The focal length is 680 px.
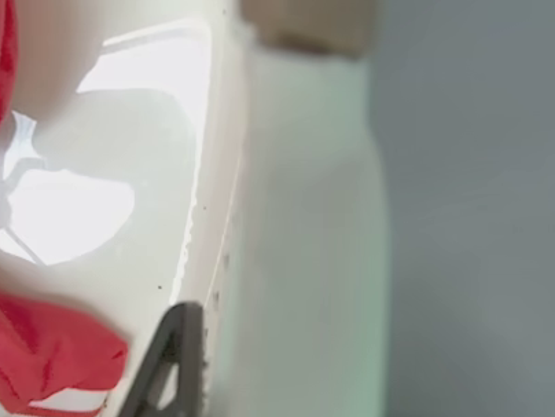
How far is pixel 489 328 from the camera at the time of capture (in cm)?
46.6

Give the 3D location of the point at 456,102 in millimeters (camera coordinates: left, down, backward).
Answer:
(-107, -63, -434)

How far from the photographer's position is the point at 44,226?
24.5 cm

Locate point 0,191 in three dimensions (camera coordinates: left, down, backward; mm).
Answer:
(100, -6, -241)

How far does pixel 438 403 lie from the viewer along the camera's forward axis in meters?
0.48

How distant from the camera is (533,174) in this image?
442 mm

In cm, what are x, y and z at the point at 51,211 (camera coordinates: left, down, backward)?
(8.3, 0.1, -24.4)

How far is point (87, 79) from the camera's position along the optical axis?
0.24 meters

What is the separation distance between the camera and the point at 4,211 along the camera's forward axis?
242 mm

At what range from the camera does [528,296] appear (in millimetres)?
460

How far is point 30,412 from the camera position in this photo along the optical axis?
0.769ft

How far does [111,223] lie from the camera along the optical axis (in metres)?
0.24
